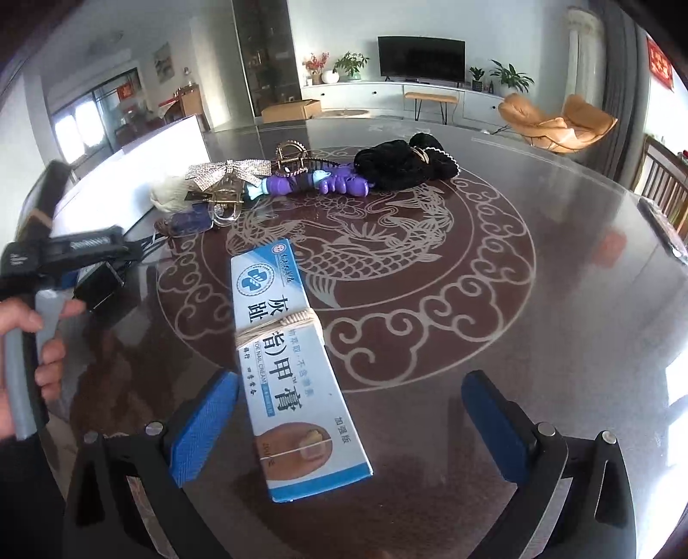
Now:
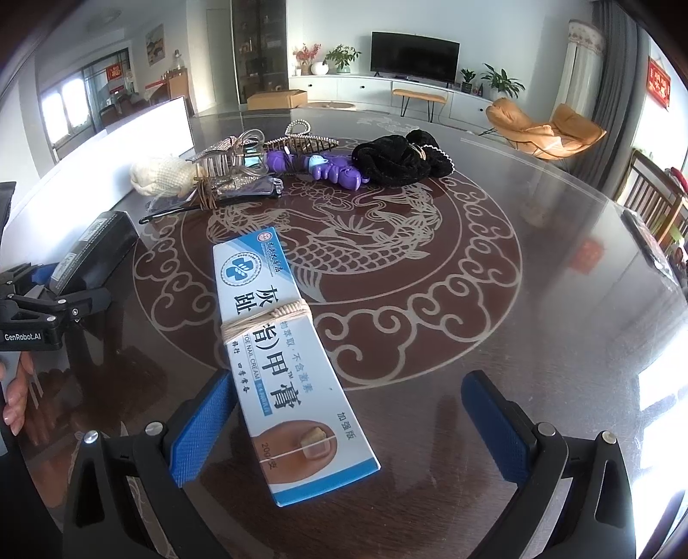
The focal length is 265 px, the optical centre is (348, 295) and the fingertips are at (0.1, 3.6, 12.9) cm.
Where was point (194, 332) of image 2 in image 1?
[215, 340]
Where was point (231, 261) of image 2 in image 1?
[247, 272]
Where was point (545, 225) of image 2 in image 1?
[564, 220]
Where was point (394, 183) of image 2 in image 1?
[397, 187]
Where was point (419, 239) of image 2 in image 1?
[430, 242]
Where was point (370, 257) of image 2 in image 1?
[383, 262]
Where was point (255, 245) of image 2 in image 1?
[269, 257]
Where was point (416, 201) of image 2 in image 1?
[428, 205]
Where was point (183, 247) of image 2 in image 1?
[204, 261]
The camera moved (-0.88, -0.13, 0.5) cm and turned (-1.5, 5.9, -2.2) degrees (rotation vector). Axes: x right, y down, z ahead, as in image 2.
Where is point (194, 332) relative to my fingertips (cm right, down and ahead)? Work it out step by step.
Match in image 1: (215, 340)
Lens distortion: too large to triangulate
Depth: about 13.7 cm
Right of the camera: about -9.2 cm
Down from the camera: about 2.2 cm
From the fingertips = (right, down, depth) - fingertips = (-9.2, 2.2, 13.7) - (0.1, 3.6, 12.9) = (-9.3, -1.4, 0.8) cm
Between the fingers? no
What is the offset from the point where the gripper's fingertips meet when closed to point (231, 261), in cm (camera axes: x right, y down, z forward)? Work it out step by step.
Match in image 1: (247, 272)
Lens distortion: too large to triangulate
Depth: about 13.7 cm
Right of the camera: about -6.5 cm
Down from the camera: about -1.9 cm
From the fingertips = (right, down, depth) - fingertips = (-6.5, -1.9, 13.7) - (0.1, 3.6, 12.9) = (-6.6, -5.5, 0.8) cm
Between the fingers? no
